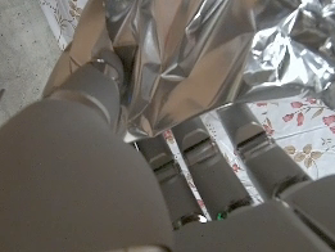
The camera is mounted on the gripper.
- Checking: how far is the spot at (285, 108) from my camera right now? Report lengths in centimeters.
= 57.8
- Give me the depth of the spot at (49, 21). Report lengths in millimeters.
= 837
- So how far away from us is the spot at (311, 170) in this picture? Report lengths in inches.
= 24.2
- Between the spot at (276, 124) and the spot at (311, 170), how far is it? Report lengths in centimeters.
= 11.8
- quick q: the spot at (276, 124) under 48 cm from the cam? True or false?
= false
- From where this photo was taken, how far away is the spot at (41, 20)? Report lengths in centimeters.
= 92.2
